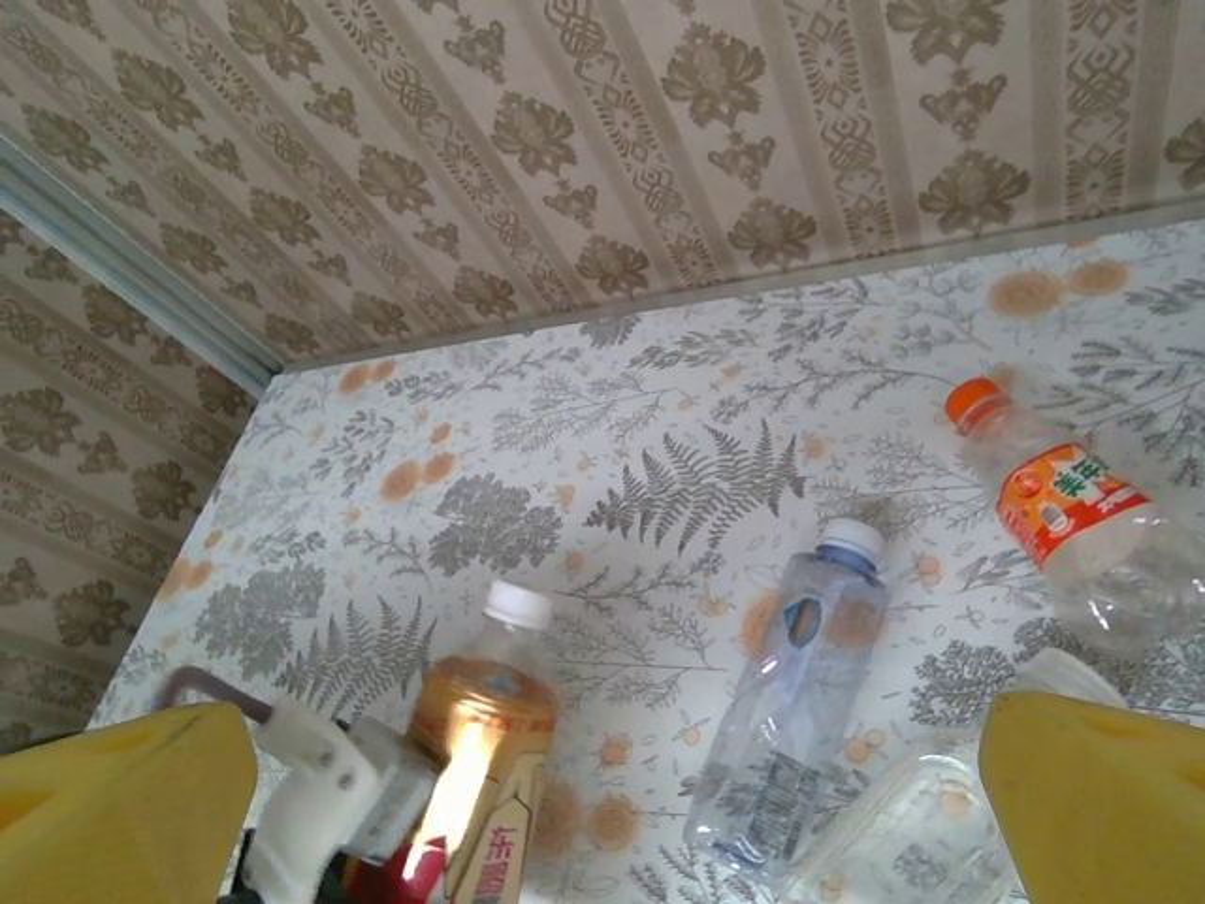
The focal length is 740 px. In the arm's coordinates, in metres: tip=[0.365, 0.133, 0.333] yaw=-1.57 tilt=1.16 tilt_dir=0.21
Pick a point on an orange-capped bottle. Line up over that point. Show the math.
Orange-capped bottle: pixel (1064, 498)
Spot straight below the gripper: below the image
Gap right in the image: about 0.108 m
Gap up in the image: about 0.159 m
Image right, in the arm's axes = (cos(yaw), sin(yaw)) = (cos(-1.57), sin(-1.57)) = (0.001, -1.000)
Image up, in the arm's axes = (-sin(yaw), cos(yaw)) = (1.000, 0.001)
Move = gap right * image right + gap up * image up = 0.108 * (0.001, -1.000) + 0.159 * (1.000, 0.001) = (0.159, -0.108) m
Goal = tip + move = (0.365, 0.133) + (0.159, -0.108) = (0.524, 0.025) m
Length of the move = sqrt(0.159^2 + (-0.108)^2) = 0.192 m
Lined up before the move (within 0.02 m)? 0.192 >= 0.02, so no
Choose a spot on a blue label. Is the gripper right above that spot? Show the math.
Blue label: pixel (801, 624)
Spot straight below the gripper: below the image
Gap right in the image: about -0.024 m
Gap up in the image: about 0.135 m
Image right, in the arm's axes = (cos(yaw), sin(yaw)) = (cos(-1.57), sin(-1.57)) = (0.001, -1.000)
Image up, in the arm's axes = (-sin(yaw), cos(yaw)) = (1.000, 0.001)
Move = gap right * image right + gap up * image up = -0.024 * (0.001, -1.000) + 0.135 * (1.000, 0.001) = (0.135, 0.024) m
Goal = tip + move = (0.365, 0.133) + (0.135, 0.024) = (0.500, 0.157) m
Length of the move = sqrt(0.135^2 + 0.024^2) = 0.137 m
Lined up (within 0.02 m)? 0.137 >= 0.02, so no
